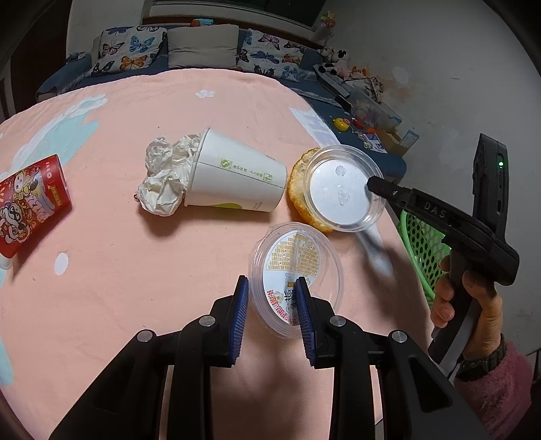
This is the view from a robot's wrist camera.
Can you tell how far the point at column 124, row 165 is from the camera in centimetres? ~19.1 centimetres
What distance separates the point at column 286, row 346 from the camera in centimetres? ~15.5 centimetres
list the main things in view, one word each table, can, cup, wad, plastic, gripper, hand, basket, sofa, cushions
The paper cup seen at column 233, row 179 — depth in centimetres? ~16.4 centimetres
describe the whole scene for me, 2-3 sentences A black gripper reaches over a table with a pinkish patterned top, with a clear round plastic piece near its fingertips and several other items spread around. At the right, a person's hand holds a second black gripper-like tool. A dark blue sofa with cushions and some clutter sit in the background.
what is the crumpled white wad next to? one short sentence It's next to the open end of the tipped-over white cup.
